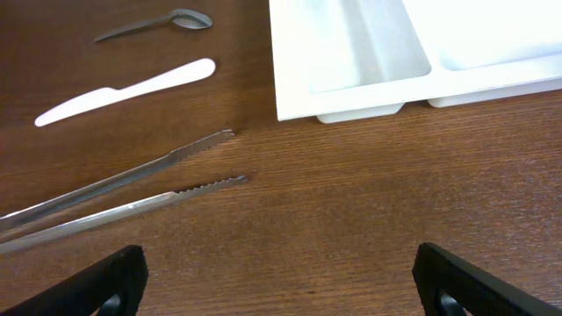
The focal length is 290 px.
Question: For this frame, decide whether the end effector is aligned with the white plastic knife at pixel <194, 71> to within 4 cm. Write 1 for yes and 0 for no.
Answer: 0

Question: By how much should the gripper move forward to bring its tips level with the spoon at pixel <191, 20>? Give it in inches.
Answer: It's 9.8 in.

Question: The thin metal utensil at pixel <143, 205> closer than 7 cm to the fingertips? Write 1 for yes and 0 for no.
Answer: 0

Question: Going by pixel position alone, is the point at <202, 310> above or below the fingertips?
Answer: The point at <202, 310> appears below the fingertips in the picture.

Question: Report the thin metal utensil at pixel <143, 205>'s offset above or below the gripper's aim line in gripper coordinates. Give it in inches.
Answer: The up/down offset of the thin metal utensil at pixel <143, 205> from the tool axis, in the gripper's frame, is 1.9 in down.

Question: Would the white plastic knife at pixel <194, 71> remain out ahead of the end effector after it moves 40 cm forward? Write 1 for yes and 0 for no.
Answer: 0

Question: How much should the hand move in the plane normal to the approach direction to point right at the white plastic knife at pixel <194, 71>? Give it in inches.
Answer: Move the gripper 3.1 in to the left and 1.2 in up.

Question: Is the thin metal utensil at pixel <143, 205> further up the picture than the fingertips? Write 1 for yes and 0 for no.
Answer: 1.

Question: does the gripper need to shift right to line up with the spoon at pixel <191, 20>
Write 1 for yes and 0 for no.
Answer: 0

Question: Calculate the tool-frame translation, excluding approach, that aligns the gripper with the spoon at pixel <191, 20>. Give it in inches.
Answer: The alignment correction needed for the spoon at pixel <191, 20> in gripper coordinates is 3.6 in to the left and 2.8 in up.

